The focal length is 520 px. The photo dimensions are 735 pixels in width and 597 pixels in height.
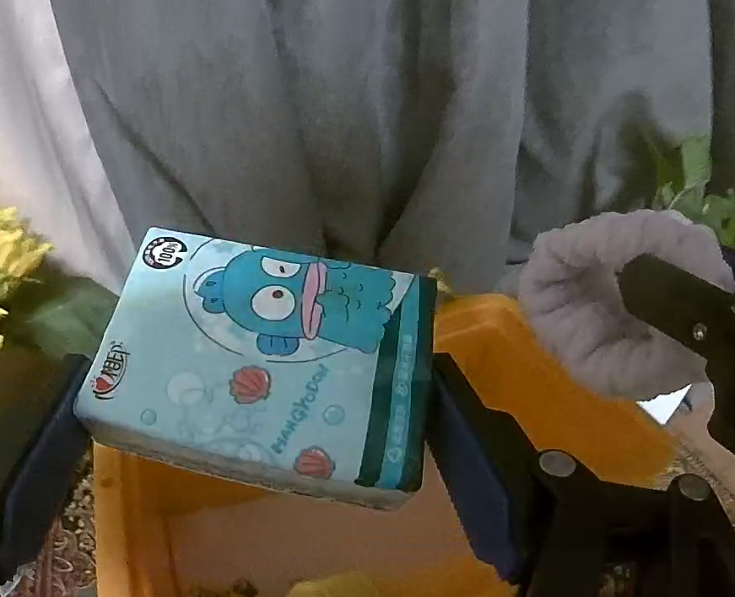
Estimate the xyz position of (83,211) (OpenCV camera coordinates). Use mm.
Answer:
(-200, -59, 324)

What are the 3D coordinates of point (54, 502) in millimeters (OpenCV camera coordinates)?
(-53, 39, 75)

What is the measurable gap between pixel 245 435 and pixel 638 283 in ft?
0.41

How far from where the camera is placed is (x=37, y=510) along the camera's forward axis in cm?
6.9

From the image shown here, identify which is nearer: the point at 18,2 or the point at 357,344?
the point at 357,344

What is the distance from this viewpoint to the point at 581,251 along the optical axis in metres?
0.17

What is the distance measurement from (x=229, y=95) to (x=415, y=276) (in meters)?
0.22

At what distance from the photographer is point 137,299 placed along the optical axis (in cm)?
10.4

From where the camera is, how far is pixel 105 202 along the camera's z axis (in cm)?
36.6

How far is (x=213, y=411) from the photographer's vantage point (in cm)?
9.4

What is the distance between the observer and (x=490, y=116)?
33.5 centimetres

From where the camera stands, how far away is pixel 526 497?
0.250 ft

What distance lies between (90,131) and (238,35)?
16.5 cm

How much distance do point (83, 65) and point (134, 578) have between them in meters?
0.34

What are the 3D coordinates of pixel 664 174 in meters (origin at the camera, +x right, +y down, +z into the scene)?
(0.247, -0.087, 0.365)

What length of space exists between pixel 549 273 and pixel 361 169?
8.82 inches

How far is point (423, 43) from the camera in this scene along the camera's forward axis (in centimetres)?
33.0

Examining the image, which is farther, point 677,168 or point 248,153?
point 677,168

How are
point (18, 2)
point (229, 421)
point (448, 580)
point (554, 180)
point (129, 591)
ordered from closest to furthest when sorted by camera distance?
point (229, 421)
point (129, 591)
point (448, 580)
point (18, 2)
point (554, 180)

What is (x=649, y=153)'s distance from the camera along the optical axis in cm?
41.0

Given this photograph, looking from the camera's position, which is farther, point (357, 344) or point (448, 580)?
point (448, 580)

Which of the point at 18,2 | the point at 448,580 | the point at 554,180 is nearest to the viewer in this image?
the point at 448,580

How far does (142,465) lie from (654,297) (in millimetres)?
255
